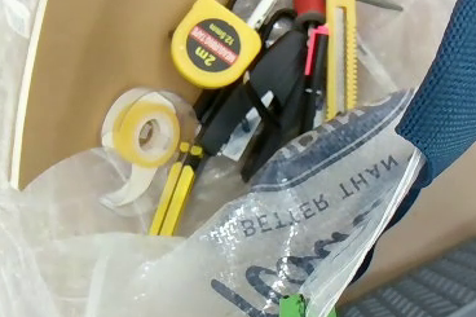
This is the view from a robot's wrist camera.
Along the viewing direction, how far away is the yellow tape measure located at (214, 47)? Round it.
32 cm
In the real world, how wide is the yellow tape measure located at (214, 47)? Round it.
6 cm
